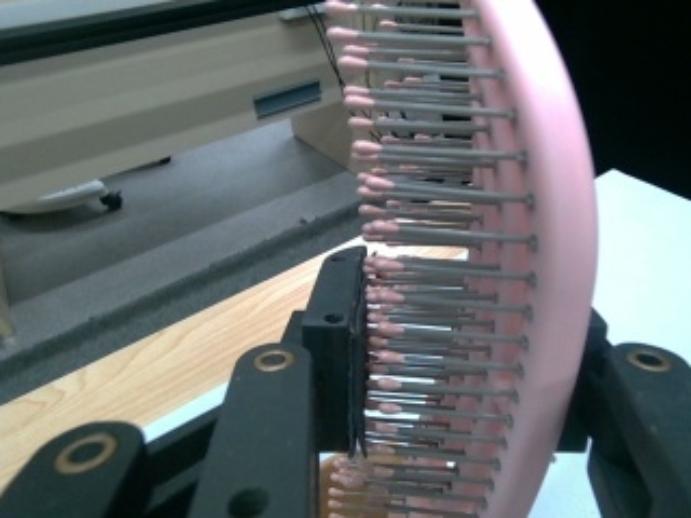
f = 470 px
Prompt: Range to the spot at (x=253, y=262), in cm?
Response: Looking through the camera, the spot at (x=253, y=262) is about 141.3 centimeters away.

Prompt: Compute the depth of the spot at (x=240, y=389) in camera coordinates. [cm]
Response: In this image, the depth of the spot at (x=240, y=389) is roughly 6.7 centimeters.

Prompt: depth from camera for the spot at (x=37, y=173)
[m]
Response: The depth of the spot at (x=37, y=173) is 1.136 meters.

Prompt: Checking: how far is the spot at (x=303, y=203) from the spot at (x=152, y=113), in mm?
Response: Measured point to point, the spot at (x=303, y=203) and the spot at (x=152, y=113) are 573 millimeters apart.

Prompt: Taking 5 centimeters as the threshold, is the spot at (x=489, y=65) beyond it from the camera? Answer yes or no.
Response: Yes

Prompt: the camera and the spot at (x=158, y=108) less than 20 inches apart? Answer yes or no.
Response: No

